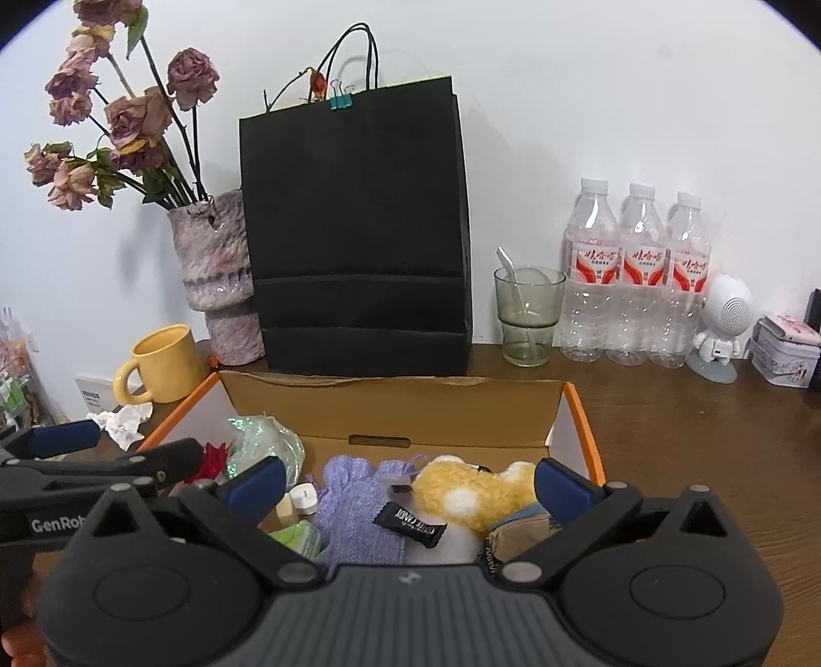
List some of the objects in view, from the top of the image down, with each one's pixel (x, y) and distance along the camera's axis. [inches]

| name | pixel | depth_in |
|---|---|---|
| dried pink rose | [138, 156] | 11.5 |
| black paper bag | [356, 214] | 14.6 |
| clear plastic bottle | [643, 237] | 14.4 |
| clear plastic bottle | [591, 240] | 14.9 |
| marbled flower vase | [210, 243] | 16.4 |
| white small fan | [727, 312] | 13.8 |
| clear plastic bottle | [675, 319] | 15.6 |
| yellow mug | [168, 361] | 16.6 |
| cardboard box | [493, 424] | 12.5 |
| crumpled white tissue | [122, 426] | 14.7 |
| yellow plush toy | [448, 488] | 8.8 |
| black candy wrapper | [392, 516] | 8.1 |

